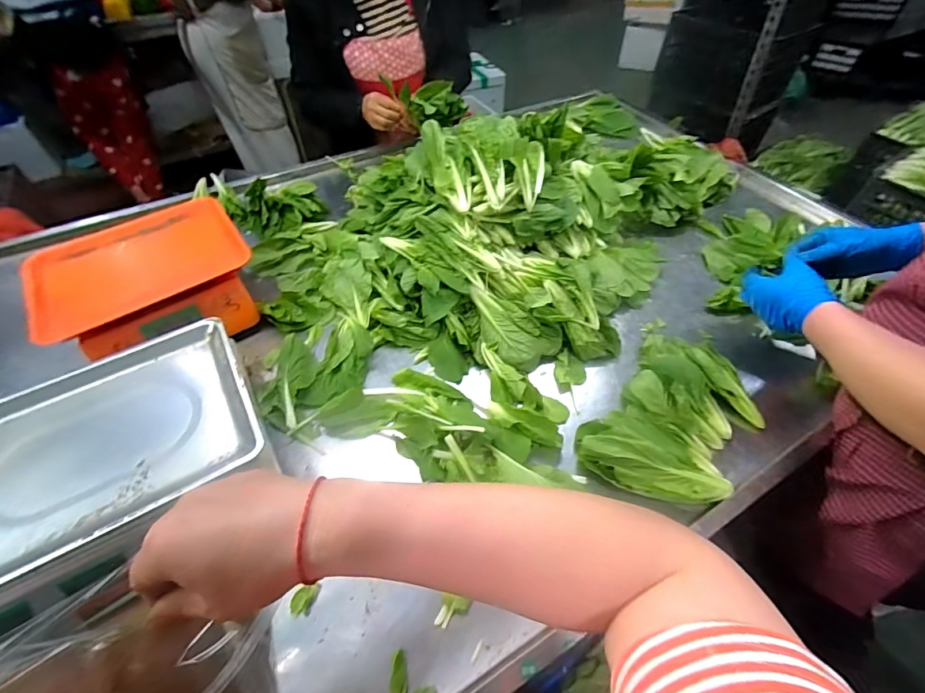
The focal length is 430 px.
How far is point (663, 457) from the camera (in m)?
0.54
